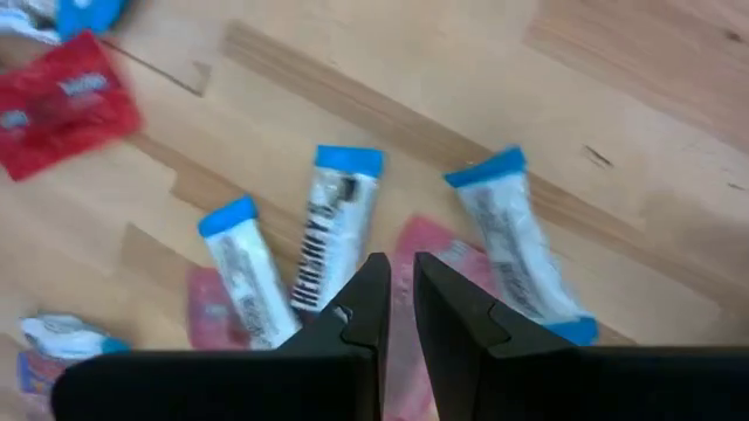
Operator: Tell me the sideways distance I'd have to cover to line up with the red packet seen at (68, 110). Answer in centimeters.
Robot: left 18.0 centimetres
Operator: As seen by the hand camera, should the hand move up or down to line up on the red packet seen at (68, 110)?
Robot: up
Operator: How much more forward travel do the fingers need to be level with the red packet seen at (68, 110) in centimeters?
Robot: 11.9 centimetres
